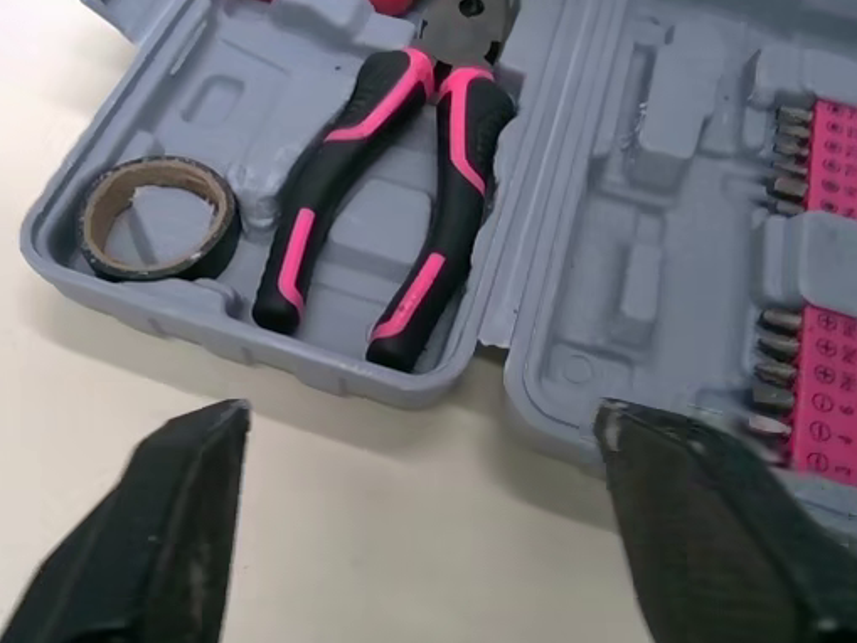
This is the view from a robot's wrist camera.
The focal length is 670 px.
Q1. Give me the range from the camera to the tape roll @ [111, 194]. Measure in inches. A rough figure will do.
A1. roughly 7 in

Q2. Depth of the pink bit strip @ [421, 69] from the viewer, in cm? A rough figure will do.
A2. roughly 19 cm

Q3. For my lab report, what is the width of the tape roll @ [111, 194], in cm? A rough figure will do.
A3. roughly 4 cm

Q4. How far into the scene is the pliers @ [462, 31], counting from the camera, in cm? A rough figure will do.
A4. roughly 21 cm

